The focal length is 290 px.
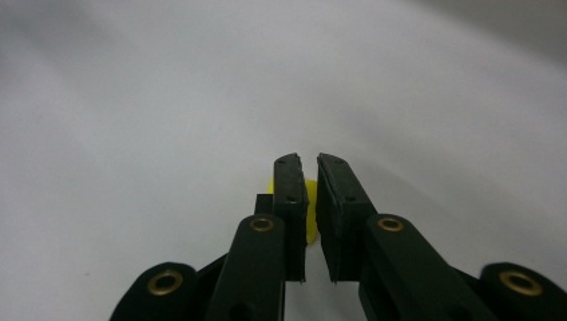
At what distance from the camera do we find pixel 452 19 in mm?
151

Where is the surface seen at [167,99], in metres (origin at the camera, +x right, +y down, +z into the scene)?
(-0.060, -0.032, 0.152)

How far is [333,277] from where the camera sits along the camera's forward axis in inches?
3.14

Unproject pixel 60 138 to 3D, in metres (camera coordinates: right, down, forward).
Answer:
(-0.115, -0.011, 0.150)

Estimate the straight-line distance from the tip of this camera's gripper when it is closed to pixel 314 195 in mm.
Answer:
17

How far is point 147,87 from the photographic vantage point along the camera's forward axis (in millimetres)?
157

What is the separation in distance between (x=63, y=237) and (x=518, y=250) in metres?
0.183

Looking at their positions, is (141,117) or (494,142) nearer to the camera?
(494,142)

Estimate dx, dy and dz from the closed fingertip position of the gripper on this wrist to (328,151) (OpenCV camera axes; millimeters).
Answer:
(11, -10, 16)

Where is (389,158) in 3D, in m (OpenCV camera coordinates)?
(0.046, -0.001, 0.124)

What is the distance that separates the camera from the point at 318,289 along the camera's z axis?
0.349ft

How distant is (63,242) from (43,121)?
7.3cm

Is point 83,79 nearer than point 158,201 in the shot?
No

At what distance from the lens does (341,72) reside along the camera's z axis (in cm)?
14.6

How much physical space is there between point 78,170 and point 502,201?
18.7cm

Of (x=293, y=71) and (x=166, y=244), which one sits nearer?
(x=166, y=244)

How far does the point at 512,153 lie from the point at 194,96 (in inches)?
5.79

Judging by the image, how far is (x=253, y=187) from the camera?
126 millimetres

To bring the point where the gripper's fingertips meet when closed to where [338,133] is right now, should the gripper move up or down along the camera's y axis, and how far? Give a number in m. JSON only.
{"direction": "up", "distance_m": 0.019}

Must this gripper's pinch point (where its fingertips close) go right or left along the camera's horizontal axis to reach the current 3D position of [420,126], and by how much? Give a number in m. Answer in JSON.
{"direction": "right", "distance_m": 0.052}

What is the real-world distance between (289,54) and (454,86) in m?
0.082

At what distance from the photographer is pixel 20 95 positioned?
16.6cm

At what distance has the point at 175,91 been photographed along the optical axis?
0.504 feet

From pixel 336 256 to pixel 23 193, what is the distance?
0.152 metres

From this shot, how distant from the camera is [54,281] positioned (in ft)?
0.391
